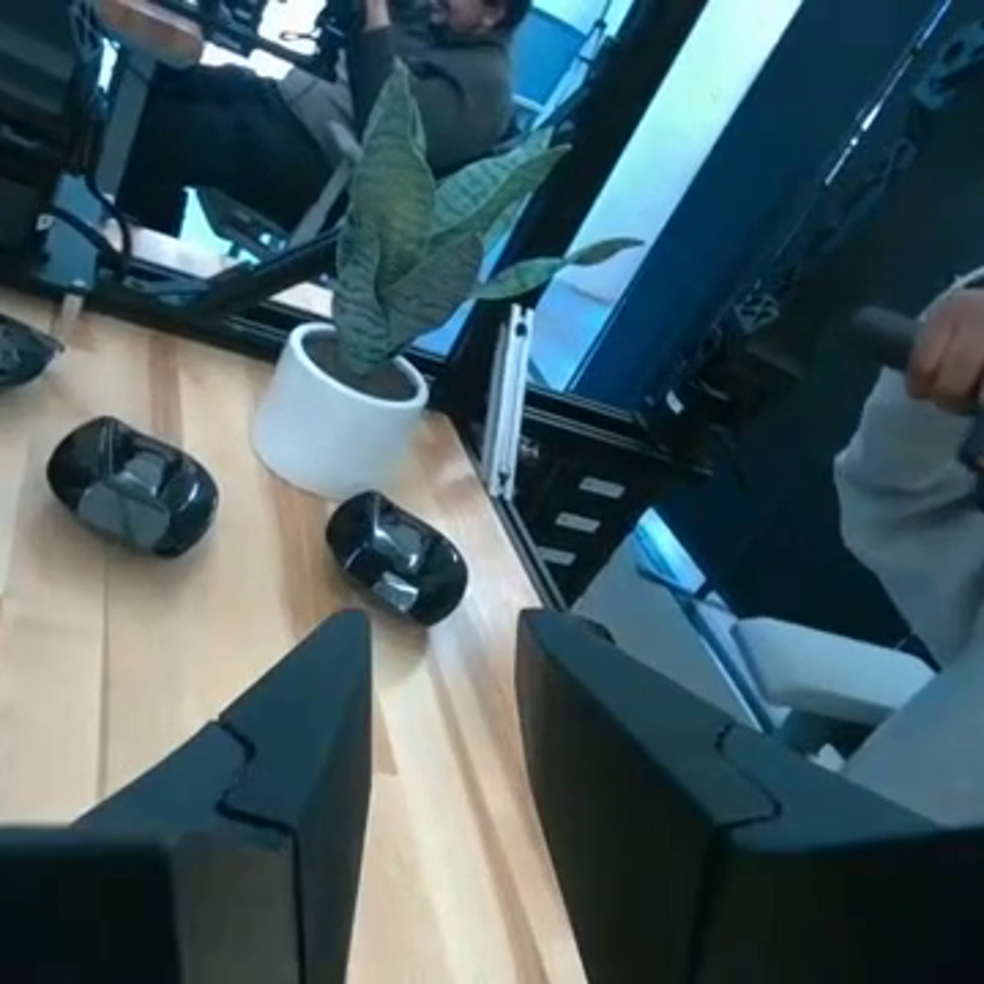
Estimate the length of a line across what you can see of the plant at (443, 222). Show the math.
Real size ≈ 12.3 cm
Opposite edges: (381, 96), (482, 299)
Size in the image = √((482 - 381)² + (299 - 96)²) = 227 px
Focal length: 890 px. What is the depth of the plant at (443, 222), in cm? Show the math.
Distance from the camera = focal length × real size / size in the image = 890 × 12.3 / 227 = 48.2 cm
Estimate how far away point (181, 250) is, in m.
0.76
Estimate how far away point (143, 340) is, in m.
0.62
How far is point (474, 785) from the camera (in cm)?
41.3
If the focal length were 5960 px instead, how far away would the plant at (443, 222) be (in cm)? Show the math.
Distance from the camera = focal length × real size / size in the image = 5960 × 12.3 / 227 = 322.9 cm
